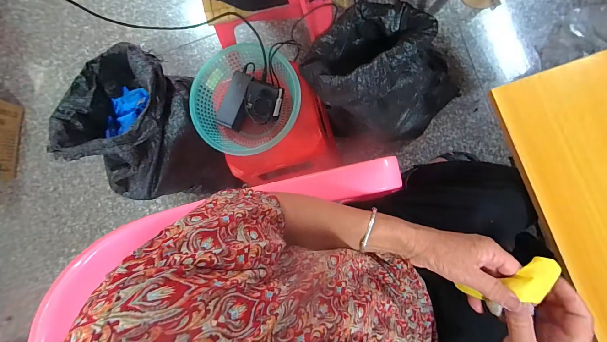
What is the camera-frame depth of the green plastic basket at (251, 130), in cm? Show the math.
Edges: (244, 43), (244, 156)
True size across the view: about 26.1 cm
Size in the image = 156 - 43 = 113 px
Focal length: about 290 px
Depth = focal length * true size / size in the image = 290 * 26.1 / 113 = 67.0 cm
